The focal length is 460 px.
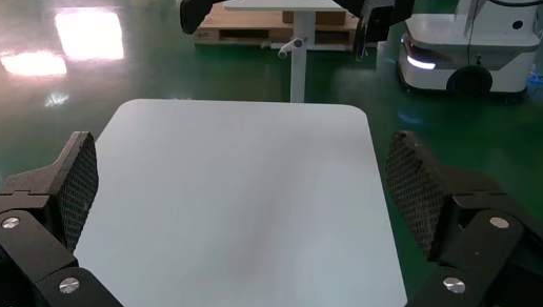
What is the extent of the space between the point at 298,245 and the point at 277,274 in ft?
0.198

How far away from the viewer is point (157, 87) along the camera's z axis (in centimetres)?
247.3

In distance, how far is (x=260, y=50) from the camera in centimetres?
290.0

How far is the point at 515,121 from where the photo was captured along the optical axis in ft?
6.890

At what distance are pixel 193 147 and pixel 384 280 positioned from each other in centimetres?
39.0

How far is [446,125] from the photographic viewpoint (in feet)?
6.672

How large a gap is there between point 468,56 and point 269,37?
114.1 centimetres

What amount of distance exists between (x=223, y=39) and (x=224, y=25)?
0.153 meters

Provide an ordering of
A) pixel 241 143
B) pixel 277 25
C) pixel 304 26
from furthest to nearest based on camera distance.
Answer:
pixel 277 25 → pixel 304 26 → pixel 241 143

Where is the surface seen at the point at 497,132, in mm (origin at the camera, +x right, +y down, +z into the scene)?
(911, -89, 2013)

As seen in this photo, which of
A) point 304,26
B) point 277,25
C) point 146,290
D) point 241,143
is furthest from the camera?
point 277,25

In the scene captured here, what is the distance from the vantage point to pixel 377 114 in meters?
2.071

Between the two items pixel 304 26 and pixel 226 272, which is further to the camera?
pixel 304 26

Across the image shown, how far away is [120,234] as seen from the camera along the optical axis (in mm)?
660

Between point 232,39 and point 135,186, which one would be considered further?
point 232,39

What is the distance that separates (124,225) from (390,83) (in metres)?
1.854

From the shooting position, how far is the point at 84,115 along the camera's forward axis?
7.287ft

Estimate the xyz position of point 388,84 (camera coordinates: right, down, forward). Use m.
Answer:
(0.557, -0.337, 2.292)

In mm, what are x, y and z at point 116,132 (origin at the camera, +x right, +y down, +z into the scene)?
(-297, -39, 846)

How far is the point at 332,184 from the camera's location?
2.578 ft

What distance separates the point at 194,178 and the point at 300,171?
182mm

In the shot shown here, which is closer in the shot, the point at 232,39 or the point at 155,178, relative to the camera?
the point at 155,178

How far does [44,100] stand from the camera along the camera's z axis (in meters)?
2.296
